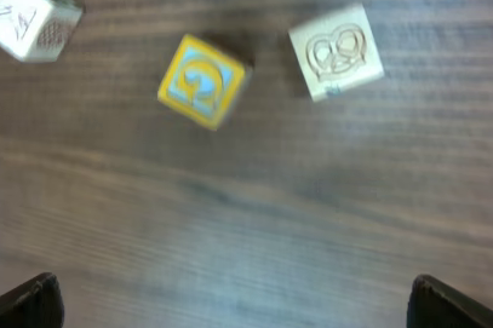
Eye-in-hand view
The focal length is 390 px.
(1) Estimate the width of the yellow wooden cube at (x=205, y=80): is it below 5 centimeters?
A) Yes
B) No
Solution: A
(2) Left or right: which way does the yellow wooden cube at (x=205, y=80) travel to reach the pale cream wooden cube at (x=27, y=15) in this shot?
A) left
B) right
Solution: A
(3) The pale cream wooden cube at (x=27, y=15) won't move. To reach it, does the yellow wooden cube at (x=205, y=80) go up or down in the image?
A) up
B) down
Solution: A
